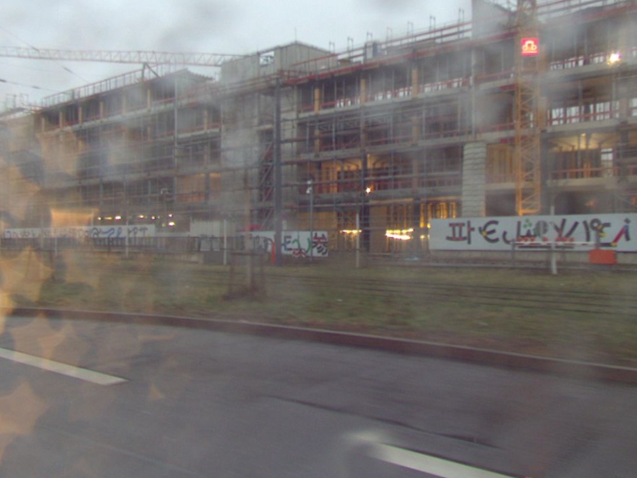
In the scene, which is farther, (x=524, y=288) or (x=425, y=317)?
(x=524, y=288)

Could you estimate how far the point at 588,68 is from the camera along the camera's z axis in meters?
44.8

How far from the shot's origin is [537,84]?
44.1 m

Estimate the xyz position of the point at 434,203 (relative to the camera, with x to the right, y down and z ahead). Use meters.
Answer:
(8.82, -2.62, 50.93)

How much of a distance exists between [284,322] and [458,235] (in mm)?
34805

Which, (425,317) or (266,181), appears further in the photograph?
(266,181)

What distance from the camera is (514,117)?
45.3 meters

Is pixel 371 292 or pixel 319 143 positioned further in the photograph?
pixel 319 143

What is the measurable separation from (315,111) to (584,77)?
24645 mm

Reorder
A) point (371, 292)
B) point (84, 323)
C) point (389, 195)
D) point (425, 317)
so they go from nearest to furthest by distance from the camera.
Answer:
point (84, 323)
point (425, 317)
point (371, 292)
point (389, 195)

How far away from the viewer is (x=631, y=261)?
36580 millimetres

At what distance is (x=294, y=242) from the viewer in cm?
5758

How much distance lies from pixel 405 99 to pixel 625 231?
23088 mm

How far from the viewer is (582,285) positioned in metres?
20.9

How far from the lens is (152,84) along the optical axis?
78.3m

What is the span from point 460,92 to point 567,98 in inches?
322

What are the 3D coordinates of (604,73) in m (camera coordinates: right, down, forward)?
(18.87, -10.60, 44.15)

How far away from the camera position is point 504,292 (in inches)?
733

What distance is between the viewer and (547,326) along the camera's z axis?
1121cm

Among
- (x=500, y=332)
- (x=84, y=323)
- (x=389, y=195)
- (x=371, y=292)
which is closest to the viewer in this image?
(x=500, y=332)

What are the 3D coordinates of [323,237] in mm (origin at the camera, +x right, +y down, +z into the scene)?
(429, -96, 55153)

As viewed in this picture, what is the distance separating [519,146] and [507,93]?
19.6ft

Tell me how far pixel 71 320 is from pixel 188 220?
66.9 m
